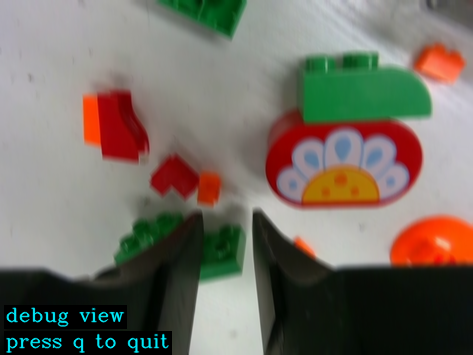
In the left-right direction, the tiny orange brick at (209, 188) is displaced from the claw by 1.0 centimeters to the left.
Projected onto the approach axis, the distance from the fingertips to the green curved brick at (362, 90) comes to 1.3 centimeters.
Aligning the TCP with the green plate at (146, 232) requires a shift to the left.
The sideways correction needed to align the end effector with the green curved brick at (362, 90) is 5.1 centimeters to the right.
